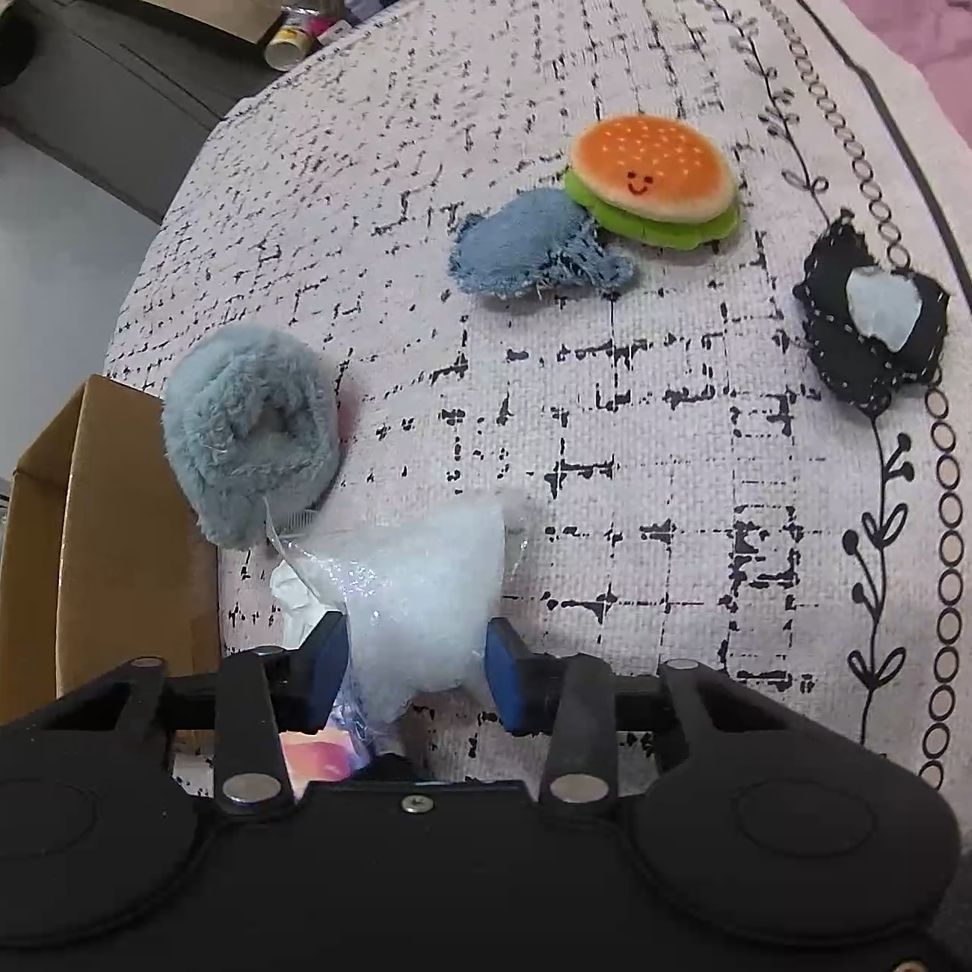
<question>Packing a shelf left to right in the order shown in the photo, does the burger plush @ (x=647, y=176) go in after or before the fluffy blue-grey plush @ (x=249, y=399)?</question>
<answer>After</answer>
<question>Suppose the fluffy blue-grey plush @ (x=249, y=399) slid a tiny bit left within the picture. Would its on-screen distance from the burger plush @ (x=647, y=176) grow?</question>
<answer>Yes</answer>
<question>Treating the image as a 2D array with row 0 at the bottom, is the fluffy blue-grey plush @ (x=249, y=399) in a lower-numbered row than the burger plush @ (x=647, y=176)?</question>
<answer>Yes</answer>
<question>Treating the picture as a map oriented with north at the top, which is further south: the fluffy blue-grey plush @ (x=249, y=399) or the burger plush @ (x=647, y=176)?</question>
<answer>The fluffy blue-grey plush</answer>
